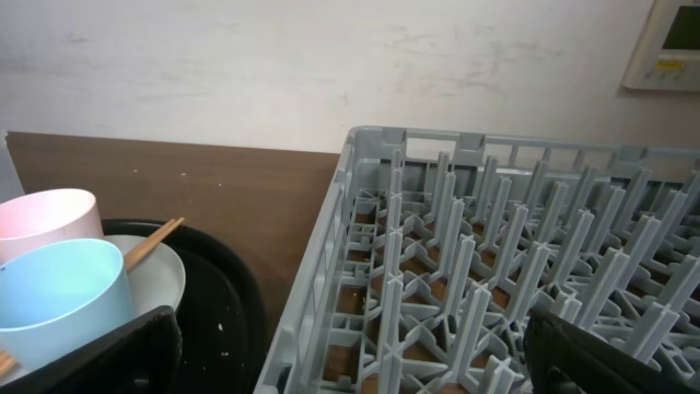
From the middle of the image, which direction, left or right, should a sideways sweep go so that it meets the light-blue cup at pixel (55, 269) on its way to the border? Left
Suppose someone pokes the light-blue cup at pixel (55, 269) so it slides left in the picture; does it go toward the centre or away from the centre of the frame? Away from the centre
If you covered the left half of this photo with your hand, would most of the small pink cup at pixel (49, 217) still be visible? No
